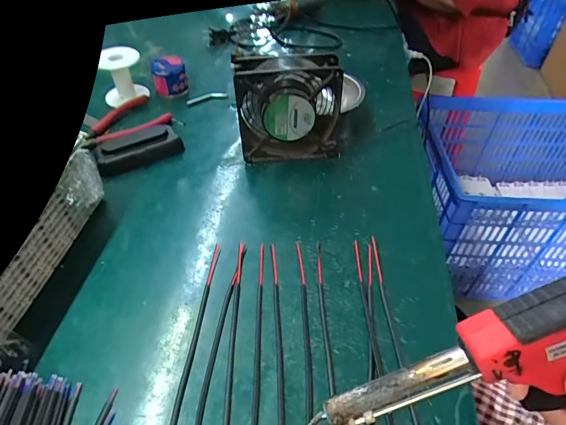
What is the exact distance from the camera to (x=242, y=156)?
481 mm

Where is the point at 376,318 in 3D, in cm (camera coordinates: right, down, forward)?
(8.2, 9.3, 33.7)

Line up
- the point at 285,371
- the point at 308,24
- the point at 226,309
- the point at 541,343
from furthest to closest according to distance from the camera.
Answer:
the point at 308,24 > the point at 226,309 > the point at 285,371 > the point at 541,343

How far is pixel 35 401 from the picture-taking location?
283 millimetres

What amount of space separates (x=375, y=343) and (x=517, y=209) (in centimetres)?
73.7

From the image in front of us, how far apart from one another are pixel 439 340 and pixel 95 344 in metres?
0.290

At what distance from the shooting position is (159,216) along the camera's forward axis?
42.5 cm

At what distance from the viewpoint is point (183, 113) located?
22.27 inches

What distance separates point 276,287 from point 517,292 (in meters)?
1.051

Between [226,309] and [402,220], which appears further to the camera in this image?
[402,220]

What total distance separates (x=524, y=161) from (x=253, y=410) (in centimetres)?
140.2

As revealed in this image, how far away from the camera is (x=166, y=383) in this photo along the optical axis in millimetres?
301

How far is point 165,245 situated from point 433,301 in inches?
10.41

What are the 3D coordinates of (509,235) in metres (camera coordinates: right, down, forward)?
(0.559, 0.057, 0.947)

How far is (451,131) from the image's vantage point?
4.015 feet

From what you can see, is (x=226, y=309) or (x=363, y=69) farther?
(x=363, y=69)

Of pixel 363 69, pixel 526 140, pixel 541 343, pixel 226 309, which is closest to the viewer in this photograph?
pixel 541 343

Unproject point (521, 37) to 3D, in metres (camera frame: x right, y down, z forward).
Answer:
(1.287, -0.944, 2.075)

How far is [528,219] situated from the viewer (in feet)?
2.974

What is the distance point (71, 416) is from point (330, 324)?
0.699ft

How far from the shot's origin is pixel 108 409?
289 mm

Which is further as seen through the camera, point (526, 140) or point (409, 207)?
point (526, 140)

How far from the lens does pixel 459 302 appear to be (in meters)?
1.144
